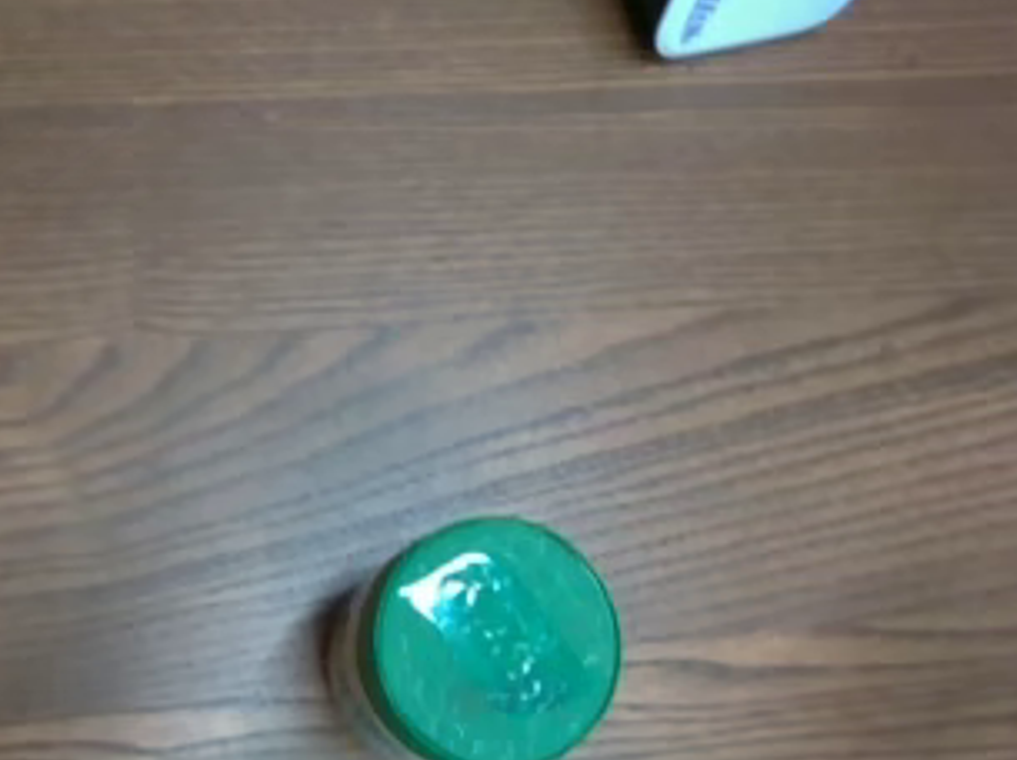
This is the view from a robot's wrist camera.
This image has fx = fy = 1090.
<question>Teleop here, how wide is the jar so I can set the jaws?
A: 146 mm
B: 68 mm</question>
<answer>B</answer>
